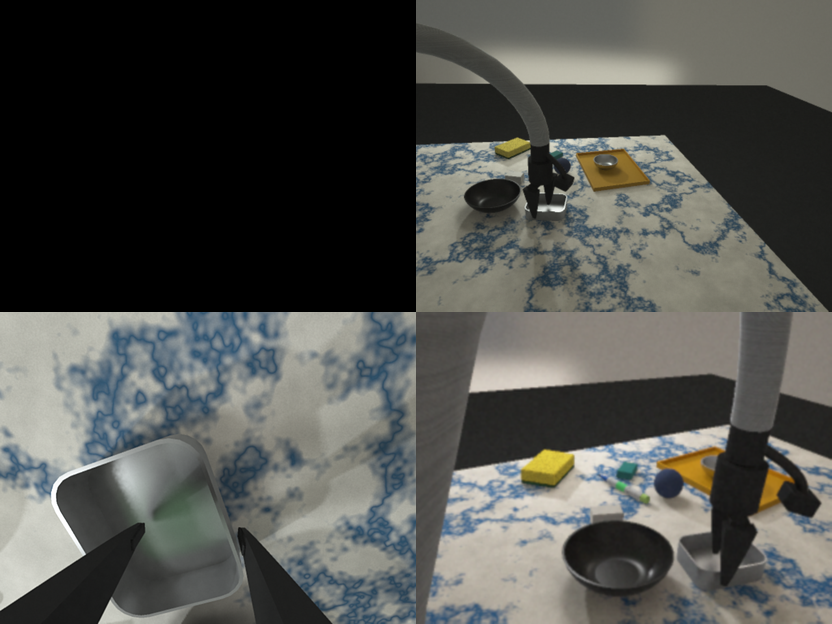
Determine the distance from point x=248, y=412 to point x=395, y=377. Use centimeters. The direct distance between point x=248, y=412 and point x=395, y=377 works out to 9 centimetres.
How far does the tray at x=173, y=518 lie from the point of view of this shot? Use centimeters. In this image, the depth of the tray at x=173, y=518 is roughly 13 centimetres.
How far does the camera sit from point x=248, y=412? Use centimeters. The z-distance from the camera to point x=248, y=412 is 11 centimetres.
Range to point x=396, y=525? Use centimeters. The z-distance from the camera to point x=396, y=525 is 13 centimetres.
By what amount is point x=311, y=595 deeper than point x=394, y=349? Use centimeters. The extra depth of point x=311, y=595 over point x=394, y=349 is 5 centimetres.
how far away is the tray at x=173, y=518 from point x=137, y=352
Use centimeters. The 3D distance between point x=137, y=352 and the tray at x=173, y=518 comes to 11 centimetres.
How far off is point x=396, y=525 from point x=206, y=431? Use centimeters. Straight-line distance, point x=206, y=431 to point x=396, y=525: 15 centimetres.
